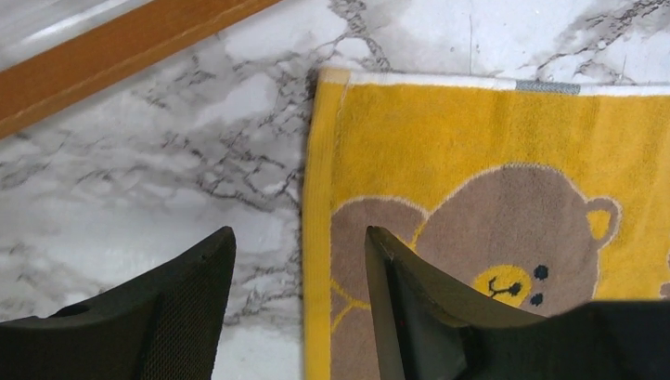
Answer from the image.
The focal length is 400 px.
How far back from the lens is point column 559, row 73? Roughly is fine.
Around 0.24 m.
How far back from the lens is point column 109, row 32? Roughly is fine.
Around 0.14 m.
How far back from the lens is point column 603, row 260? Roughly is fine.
Around 0.28 m.
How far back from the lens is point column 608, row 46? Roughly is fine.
Around 0.24 m.
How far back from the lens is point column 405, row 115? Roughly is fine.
Around 0.21 m.
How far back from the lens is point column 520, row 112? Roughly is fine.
Around 0.23 m.
